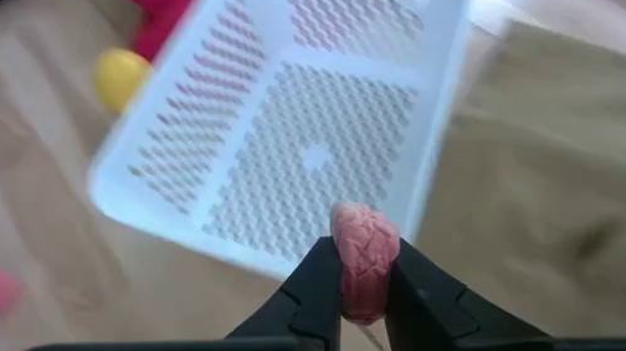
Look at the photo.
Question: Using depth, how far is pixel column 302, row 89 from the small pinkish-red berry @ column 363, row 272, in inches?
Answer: 9.1in or so.

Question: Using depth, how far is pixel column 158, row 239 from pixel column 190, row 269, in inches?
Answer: 1.3in or so.

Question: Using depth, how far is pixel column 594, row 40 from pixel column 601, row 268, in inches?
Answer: 7.3in or so.

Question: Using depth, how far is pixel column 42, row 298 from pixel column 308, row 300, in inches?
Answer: 10.2in or so.

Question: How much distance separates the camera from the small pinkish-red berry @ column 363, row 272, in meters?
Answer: About 0.089m from the camera.

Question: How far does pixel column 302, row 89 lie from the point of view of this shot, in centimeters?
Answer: Somewhere near 30.3cm.

